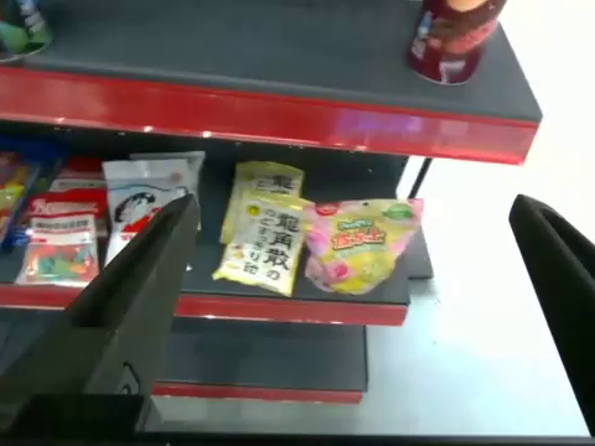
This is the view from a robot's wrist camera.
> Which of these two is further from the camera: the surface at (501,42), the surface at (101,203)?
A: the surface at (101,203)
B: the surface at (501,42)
A: the surface at (101,203)
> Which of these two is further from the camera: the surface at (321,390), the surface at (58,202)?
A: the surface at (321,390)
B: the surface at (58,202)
A: the surface at (321,390)
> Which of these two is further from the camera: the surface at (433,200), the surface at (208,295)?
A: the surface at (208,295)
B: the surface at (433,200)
B: the surface at (433,200)
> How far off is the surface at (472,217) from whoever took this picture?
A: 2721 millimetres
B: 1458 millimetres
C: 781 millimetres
B: 1458 millimetres
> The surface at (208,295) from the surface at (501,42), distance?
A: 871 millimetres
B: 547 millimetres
B: 547 millimetres
